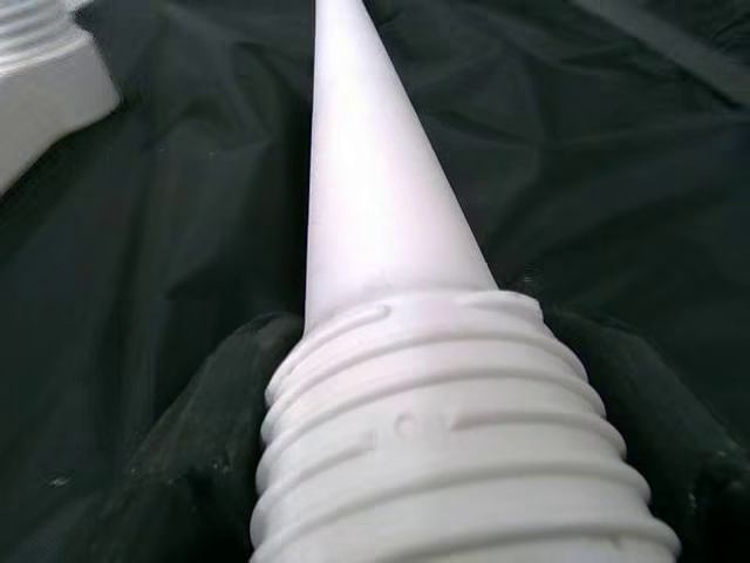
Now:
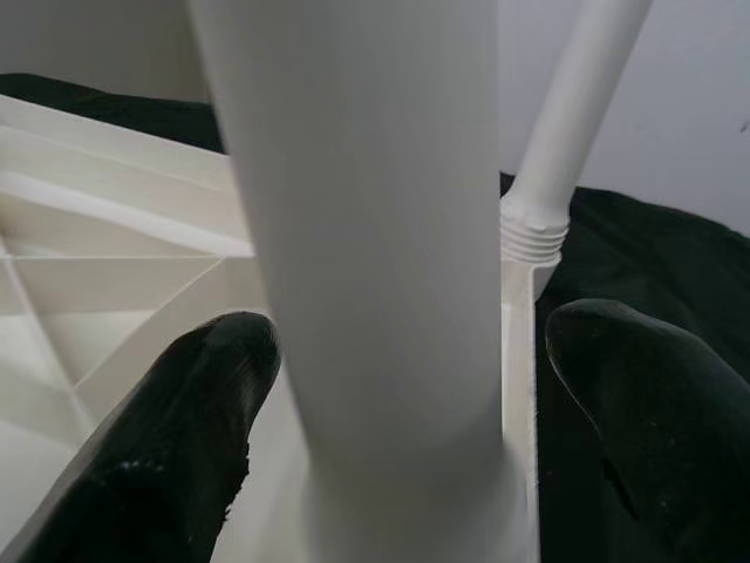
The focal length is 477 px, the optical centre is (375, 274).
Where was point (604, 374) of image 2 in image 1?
on the gripper
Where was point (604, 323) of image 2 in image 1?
on the gripper
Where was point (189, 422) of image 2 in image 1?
on the gripper
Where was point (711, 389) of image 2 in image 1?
on the gripper
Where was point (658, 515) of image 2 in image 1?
on the gripper
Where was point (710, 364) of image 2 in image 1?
on the gripper
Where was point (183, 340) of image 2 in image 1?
on the gripper
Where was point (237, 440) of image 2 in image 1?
on the gripper
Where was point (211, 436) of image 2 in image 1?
on the gripper
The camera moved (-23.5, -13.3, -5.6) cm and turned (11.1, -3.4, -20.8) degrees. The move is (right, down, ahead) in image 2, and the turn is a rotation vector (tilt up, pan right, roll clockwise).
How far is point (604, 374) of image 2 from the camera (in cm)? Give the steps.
In image 1: it moves with the camera, so can't triangulate
Estimated depth ≈ 7.9 cm
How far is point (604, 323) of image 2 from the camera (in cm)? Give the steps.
In image 1: it moves with the camera, so can't triangulate
Estimated depth ≈ 8.2 cm
